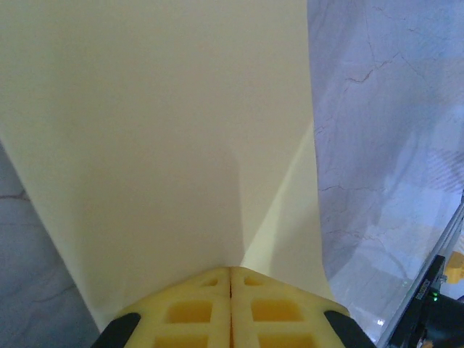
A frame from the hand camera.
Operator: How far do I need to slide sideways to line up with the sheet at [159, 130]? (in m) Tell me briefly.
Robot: Approximately 0.017 metres to the left.
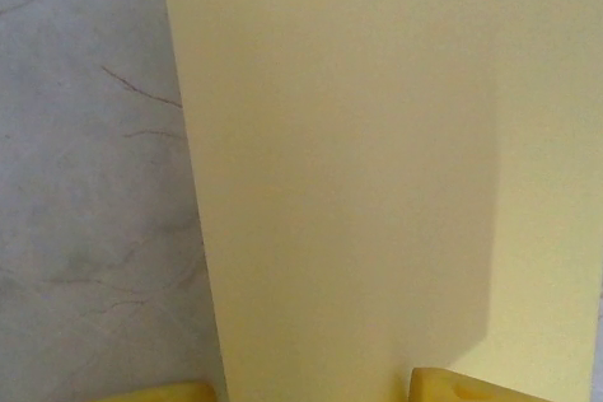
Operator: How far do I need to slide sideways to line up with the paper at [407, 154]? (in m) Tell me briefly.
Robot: Approximately 0.019 metres to the right.
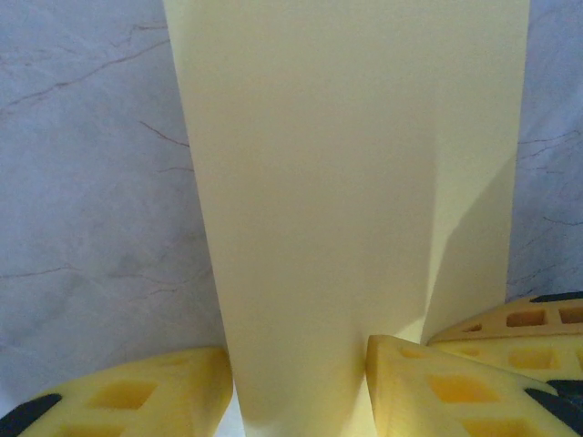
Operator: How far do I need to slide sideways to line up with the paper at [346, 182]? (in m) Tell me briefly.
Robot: Approximately 0.013 metres to the right.
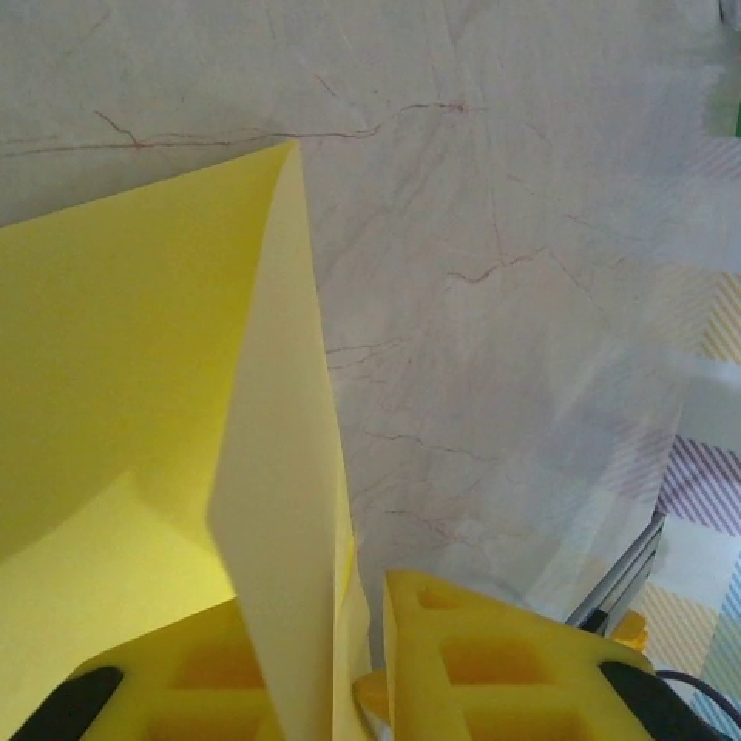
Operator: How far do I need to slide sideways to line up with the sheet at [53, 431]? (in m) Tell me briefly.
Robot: Approximately 0.048 metres to the left.
